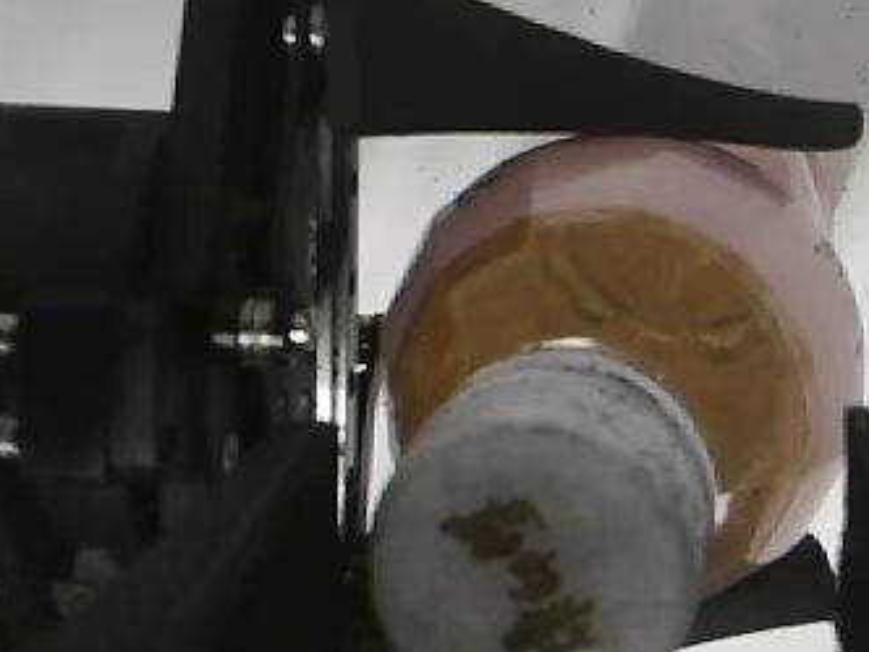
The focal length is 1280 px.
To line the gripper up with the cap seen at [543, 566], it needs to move 5 millimeters left.
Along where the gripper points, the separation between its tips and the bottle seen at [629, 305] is 27 millimeters.
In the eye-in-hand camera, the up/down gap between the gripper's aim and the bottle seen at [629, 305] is 8 millimeters up.
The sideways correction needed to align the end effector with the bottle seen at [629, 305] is 4 millimeters right.
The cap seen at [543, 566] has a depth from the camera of 109 millimeters.
